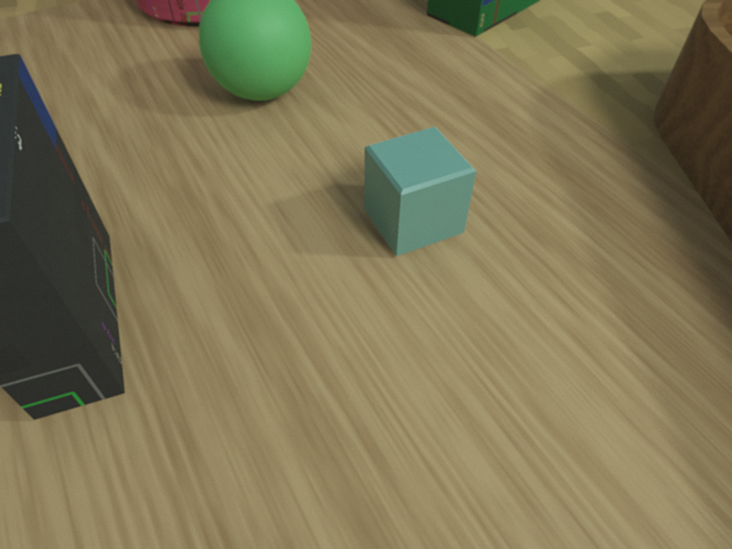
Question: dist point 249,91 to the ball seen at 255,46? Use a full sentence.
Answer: distance from point 249,91 to the ball seen at 255,46 is roughly 2.4 cm

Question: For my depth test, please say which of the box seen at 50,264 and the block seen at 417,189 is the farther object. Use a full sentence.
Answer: For the box seen at 50,264 versus the block seen at 417,189, the deeper object is the block.

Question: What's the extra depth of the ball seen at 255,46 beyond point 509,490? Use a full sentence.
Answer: Relative to the camera, the ball seen at 255,46 is deeper than point 509,490 by 9.3 cm.

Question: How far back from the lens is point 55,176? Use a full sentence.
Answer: Judging by eye, point 55,176 is 17.7 cm from the camera.

